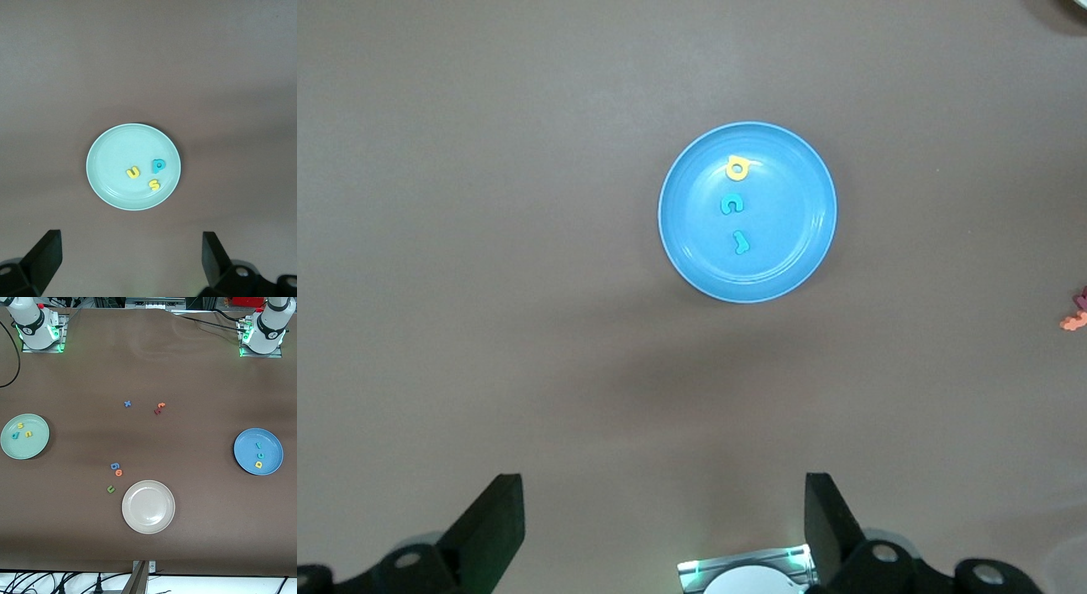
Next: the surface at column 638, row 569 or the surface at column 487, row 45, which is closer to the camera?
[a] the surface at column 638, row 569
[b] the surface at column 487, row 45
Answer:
[b] the surface at column 487, row 45
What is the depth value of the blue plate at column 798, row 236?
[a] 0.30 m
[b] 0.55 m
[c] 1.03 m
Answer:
[b] 0.55 m
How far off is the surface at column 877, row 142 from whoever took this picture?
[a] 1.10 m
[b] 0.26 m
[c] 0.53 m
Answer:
[c] 0.53 m
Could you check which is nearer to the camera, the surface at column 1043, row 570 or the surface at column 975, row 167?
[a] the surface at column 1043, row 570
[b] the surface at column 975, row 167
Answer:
[b] the surface at column 975, row 167
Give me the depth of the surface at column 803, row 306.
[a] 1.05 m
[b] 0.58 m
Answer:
[b] 0.58 m
